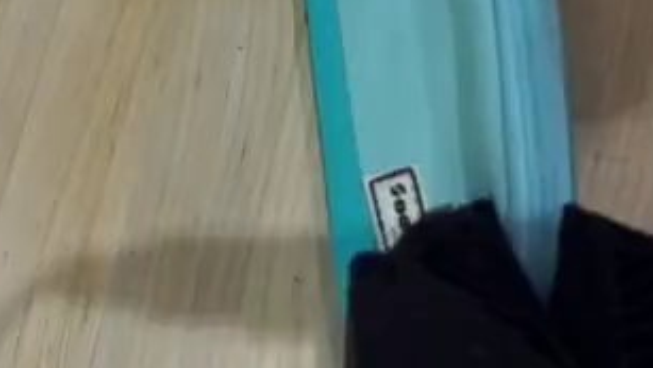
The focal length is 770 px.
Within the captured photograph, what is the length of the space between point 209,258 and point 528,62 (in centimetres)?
13.6

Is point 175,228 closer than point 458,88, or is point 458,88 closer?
point 458,88

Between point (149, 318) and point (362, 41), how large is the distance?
0.12m

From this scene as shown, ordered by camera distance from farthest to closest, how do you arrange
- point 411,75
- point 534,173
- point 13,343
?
point 13,343 > point 411,75 > point 534,173

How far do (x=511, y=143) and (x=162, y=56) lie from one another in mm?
151

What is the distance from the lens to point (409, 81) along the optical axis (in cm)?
20.8

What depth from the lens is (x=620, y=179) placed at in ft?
0.90

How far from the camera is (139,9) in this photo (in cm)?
29.0

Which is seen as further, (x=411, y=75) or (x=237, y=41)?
(x=237, y=41)

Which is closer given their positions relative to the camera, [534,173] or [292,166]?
[534,173]

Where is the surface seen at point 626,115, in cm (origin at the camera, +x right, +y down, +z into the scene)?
(10.9, -2.5, 28.0)

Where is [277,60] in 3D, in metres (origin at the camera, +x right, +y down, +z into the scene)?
(-0.018, -0.046, 0.285)

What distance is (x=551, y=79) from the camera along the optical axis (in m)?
0.18

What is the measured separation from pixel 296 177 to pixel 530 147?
11.1cm

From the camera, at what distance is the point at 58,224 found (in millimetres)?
274

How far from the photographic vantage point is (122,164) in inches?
10.96

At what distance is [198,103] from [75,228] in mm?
62

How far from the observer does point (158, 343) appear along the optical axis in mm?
266

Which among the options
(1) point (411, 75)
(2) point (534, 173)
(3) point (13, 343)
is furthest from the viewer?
(3) point (13, 343)

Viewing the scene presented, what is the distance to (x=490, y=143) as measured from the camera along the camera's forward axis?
7.44 inches

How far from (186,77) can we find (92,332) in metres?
0.10

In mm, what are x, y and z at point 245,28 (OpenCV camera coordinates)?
(-30, -58, 288)

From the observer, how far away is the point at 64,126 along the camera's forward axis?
281 millimetres
